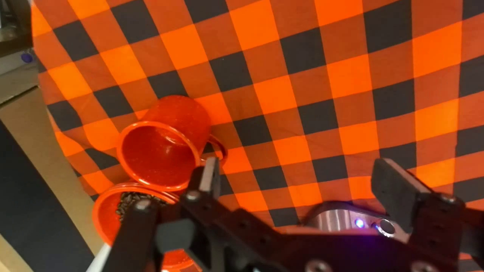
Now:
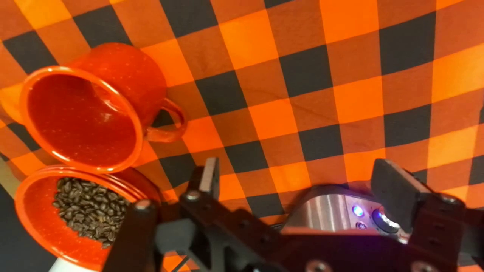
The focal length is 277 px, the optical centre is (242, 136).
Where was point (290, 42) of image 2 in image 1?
[306, 96]
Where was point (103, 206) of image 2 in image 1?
hidden
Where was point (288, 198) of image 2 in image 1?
[303, 211]
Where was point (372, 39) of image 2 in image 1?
[367, 95]
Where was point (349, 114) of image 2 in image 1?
[351, 147]
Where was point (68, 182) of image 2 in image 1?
[129, 195]
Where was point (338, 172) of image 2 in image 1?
[344, 192]
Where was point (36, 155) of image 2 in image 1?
[106, 175]
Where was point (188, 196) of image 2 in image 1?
on the gripper
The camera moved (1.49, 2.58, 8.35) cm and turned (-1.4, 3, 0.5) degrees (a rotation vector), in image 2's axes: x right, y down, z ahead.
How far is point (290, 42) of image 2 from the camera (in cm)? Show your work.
Same point in image 1: (306, 96)
Lens distortion: small
Without the rotation = (306, 96) rotated by (1.4, -3, -0.5) degrees = (291, 89)
Parallax in y = 89 − 42 = 47 px
Pixels from centre = 89 − 136 = -47 px
Depth = (focal length × move down − pixels from centre × move ahead) / parallax = (277 × 2.58 − (-47) × 8.35) / 47 = (714.66 − (-392.45)) / 47 = 1107.11 / 47 = 23.6 cm
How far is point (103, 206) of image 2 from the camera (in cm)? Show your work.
Same point in image 1: hidden, so can't triangulate
Estimated depth ≈ 32.0 cm
